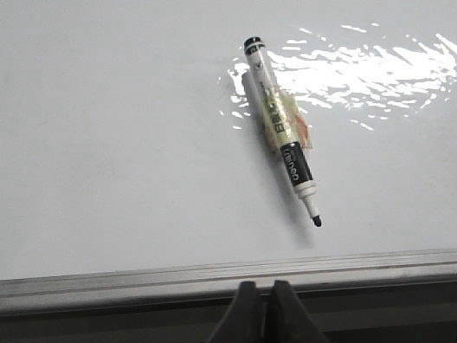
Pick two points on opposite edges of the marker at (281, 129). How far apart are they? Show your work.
Physical size ≈ 13.9 cm
Edges: (247, 39), (318, 226)
Size in pixels = √((318 − 247)² + (226 − 39)²) = 200 px
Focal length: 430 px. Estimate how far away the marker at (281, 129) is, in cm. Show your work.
Distance = focal length × physical size / size in pixels = 430 × 13.9 / 200 = 29.9 cm
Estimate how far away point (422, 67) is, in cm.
34.2
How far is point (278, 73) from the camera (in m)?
0.32
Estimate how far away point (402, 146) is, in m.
0.32
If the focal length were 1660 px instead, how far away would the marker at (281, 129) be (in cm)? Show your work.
Distance = focal length × physical size / size in pixels = 1660 × 13.9 / 200 = 115.4 cm
